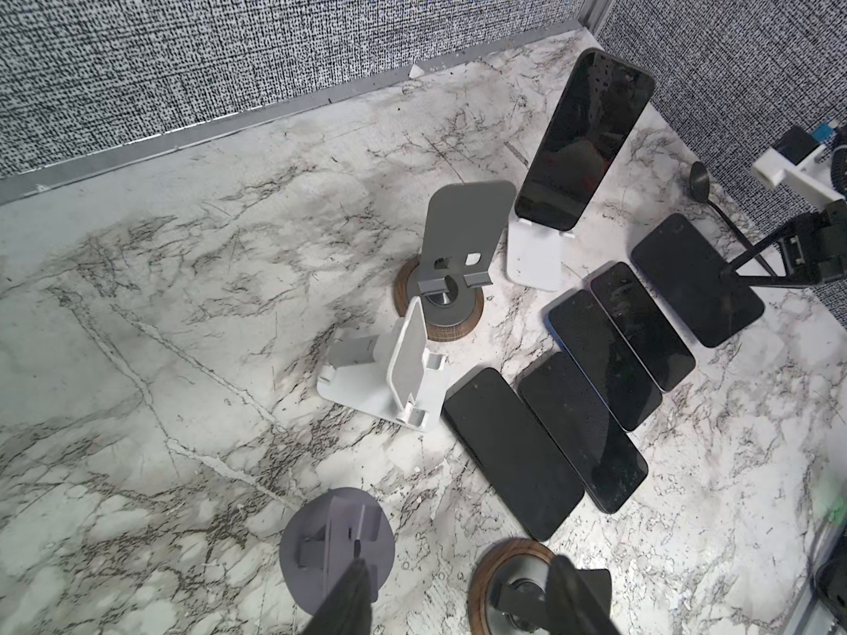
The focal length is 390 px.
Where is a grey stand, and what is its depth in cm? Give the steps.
Location: (338, 530)
Endpoints: (279, 561), (393, 536)
Size in the image = sqrt((393 - 279)^2 + (561 - 536)^2) = 117 px
Physical size ≈ 8.6 cm
Depth = focal length * physical size / size in the image = 390 * 8.6 / 117 = 28.7 cm
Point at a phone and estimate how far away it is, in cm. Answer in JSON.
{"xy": [609, 88], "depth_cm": 32.6}
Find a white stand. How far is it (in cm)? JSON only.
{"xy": [532, 240], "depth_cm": 45.1}
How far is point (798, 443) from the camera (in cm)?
46.9
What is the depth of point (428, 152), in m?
0.463
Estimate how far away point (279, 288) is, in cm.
36.2
